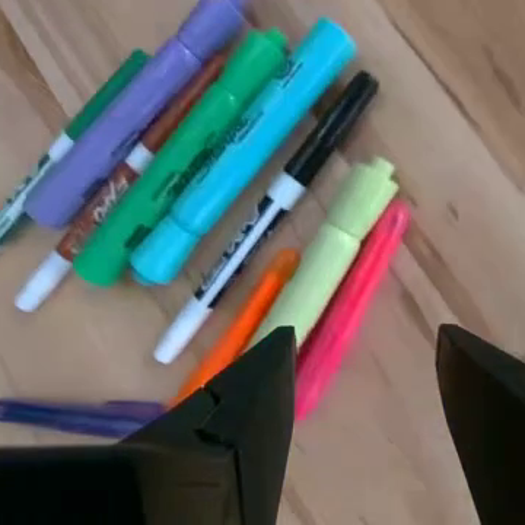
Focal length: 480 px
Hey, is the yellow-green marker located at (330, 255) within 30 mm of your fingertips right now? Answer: no
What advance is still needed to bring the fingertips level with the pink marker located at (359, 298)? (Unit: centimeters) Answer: 6.2
